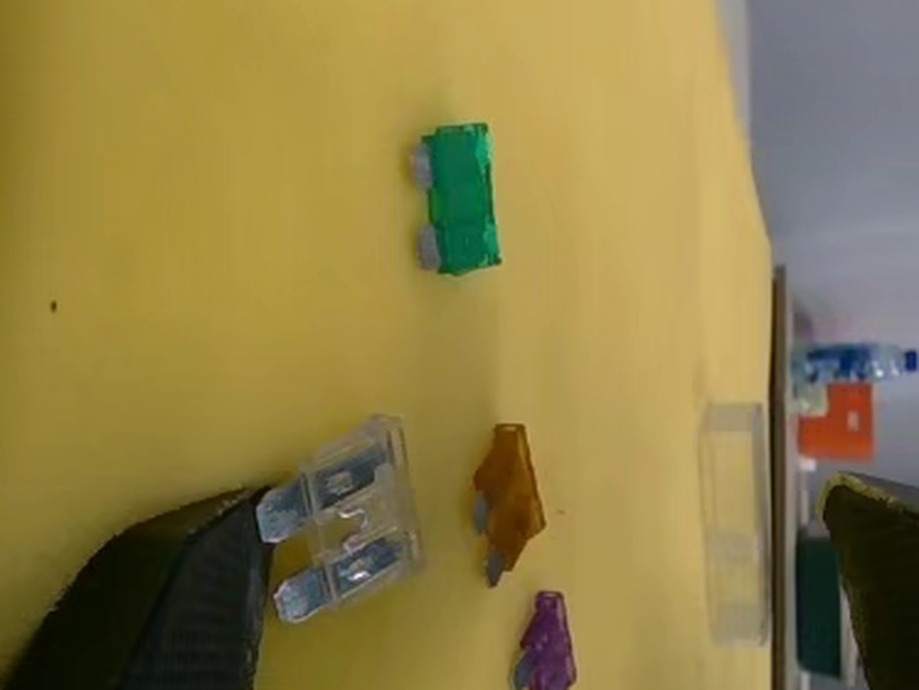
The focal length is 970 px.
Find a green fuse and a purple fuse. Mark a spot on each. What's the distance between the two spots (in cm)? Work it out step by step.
Green fuse: pixel (459, 240), depth ≈ 13.0 cm
Purple fuse: pixel (545, 666), depth ≈ 16.2 cm
Gap across the image ≈ 6.6 cm
Depth gap = 16.2 - 13.0 = 3.2 cm
Distance = sqrt(gap across the image^2 + depth gap^2) = sqrt(6.6^2 + 3.2^2) = 7.3 cm
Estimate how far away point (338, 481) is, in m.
0.10
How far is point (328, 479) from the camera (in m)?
0.10
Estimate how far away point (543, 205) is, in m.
0.17
